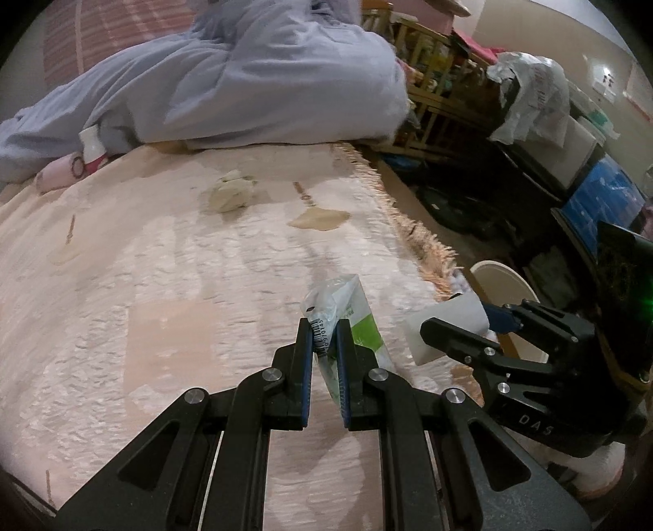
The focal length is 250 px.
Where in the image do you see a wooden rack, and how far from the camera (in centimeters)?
[437, 102], 83.8 centimeters

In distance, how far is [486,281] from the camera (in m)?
0.474

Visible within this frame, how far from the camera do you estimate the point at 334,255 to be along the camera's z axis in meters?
0.262

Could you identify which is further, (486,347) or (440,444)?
(486,347)

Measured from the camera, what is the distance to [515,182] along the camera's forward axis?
1006 mm

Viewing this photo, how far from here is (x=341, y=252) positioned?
0.867 feet

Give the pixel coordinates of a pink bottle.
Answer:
(61, 174)

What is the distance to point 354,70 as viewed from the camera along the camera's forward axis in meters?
0.259

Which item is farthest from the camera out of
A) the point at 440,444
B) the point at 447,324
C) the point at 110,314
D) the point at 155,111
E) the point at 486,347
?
the point at 155,111

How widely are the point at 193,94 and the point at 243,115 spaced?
8.7cm

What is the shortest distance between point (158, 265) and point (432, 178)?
130.4 centimetres

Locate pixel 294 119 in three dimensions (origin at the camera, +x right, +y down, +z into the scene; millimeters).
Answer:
(-37, -192, 288)

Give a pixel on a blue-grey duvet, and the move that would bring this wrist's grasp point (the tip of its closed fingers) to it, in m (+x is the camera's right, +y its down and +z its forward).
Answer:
[253,82], offset (-0.085, -0.259, 0.108)

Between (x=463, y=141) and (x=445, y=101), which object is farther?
(x=463, y=141)

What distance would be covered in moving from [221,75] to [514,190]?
1.420 meters

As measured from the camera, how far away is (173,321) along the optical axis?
7.92 inches

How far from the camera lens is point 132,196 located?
0.292m

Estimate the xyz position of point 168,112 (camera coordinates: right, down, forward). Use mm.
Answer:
(-225, -224, 263)

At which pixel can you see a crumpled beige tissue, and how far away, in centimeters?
(231, 196), 26.8 centimeters

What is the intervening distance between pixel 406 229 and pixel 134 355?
0.323 meters

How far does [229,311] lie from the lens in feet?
0.704
